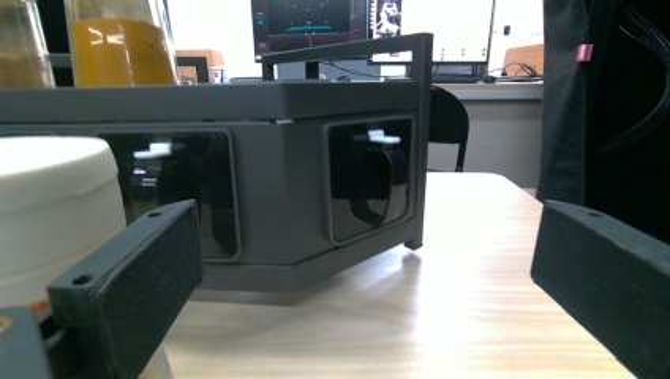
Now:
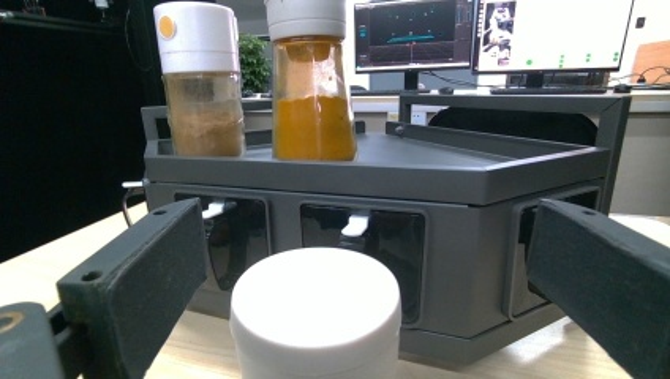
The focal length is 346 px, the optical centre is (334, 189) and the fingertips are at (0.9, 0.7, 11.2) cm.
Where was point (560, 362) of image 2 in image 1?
[392, 285]
